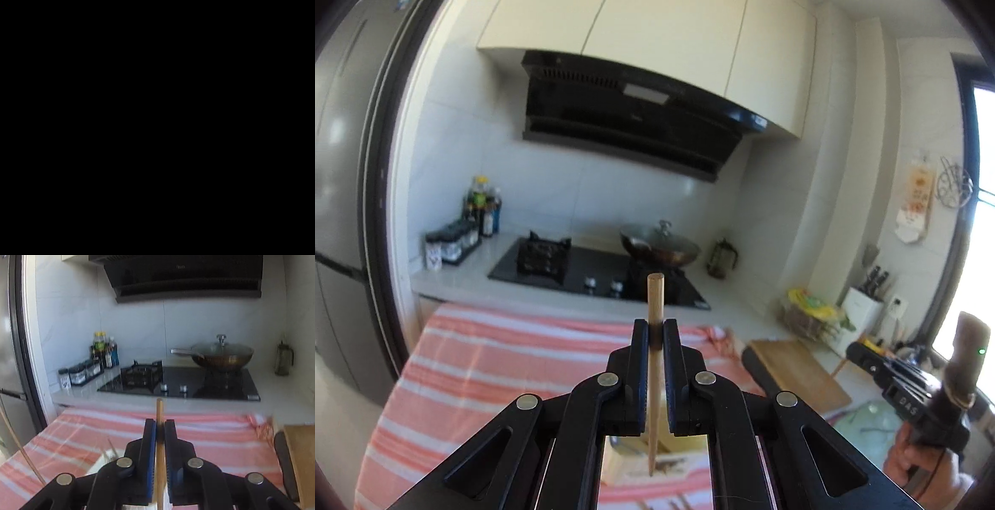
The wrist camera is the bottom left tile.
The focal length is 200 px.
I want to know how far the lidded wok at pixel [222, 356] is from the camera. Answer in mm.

783 millimeters

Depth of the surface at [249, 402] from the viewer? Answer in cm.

71.8 centimeters

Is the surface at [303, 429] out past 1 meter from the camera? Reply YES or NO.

NO

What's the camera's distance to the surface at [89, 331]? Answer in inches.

48.0 inches

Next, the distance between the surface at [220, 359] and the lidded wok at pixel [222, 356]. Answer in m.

0.015 meters

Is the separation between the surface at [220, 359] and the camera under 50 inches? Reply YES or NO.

YES

